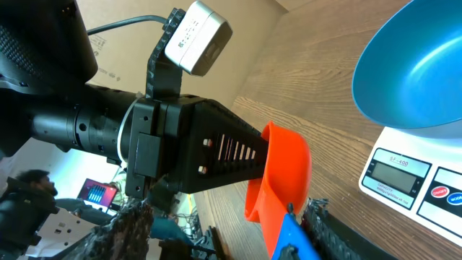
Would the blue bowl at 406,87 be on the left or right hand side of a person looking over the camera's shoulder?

Right.

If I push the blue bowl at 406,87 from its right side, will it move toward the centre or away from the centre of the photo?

Toward the centre.

